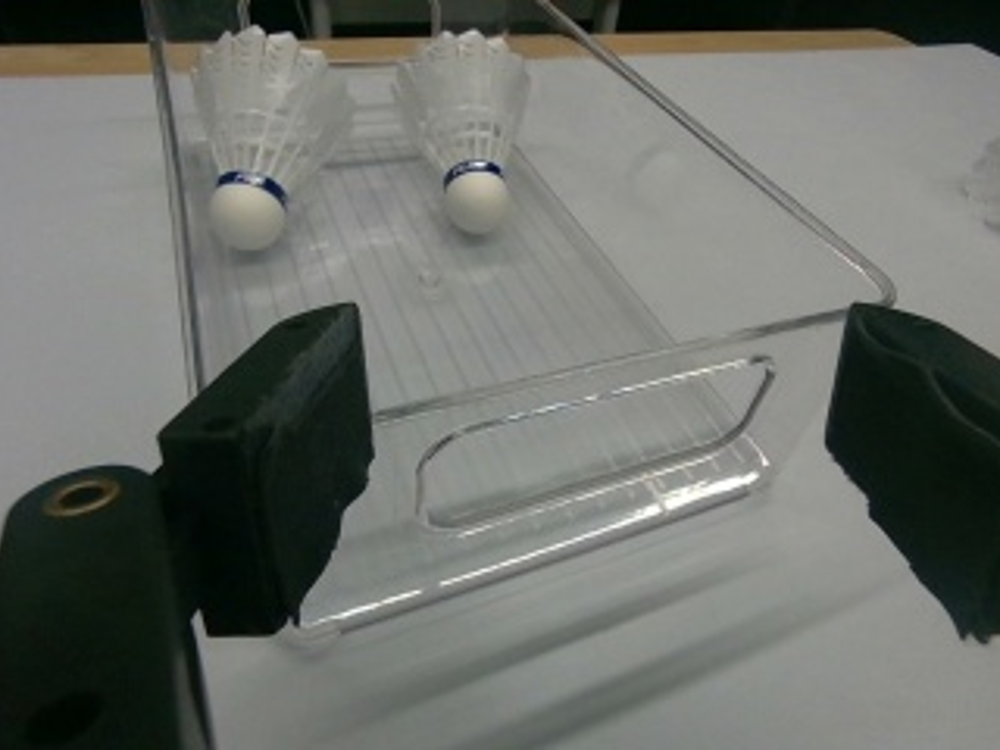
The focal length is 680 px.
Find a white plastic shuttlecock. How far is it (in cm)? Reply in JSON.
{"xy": [270, 92], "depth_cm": 25.6}
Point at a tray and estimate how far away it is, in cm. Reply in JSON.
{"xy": [592, 339], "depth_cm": 25.4}
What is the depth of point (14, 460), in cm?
18.3
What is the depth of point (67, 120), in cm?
31.8
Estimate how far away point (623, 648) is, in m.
0.171
